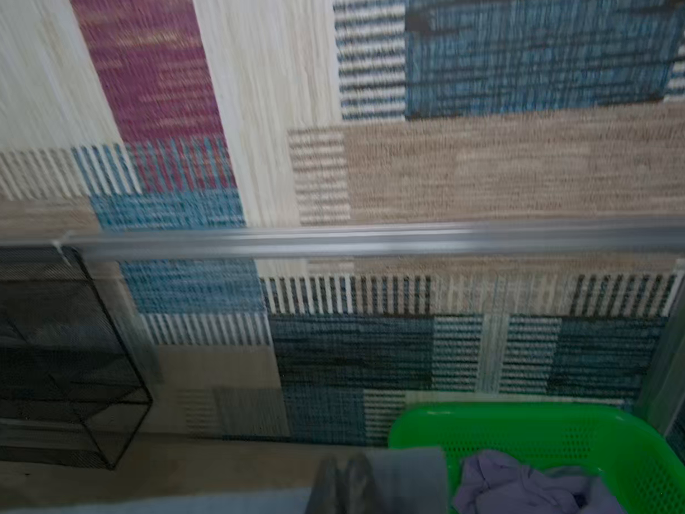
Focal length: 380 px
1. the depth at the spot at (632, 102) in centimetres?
39.5cm
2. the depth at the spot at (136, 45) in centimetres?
41.5cm
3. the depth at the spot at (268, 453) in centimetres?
64.4cm
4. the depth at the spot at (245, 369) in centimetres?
62.8cm
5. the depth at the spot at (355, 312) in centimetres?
55.4cm
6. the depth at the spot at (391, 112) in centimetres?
42.1cm
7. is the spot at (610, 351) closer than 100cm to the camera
yes
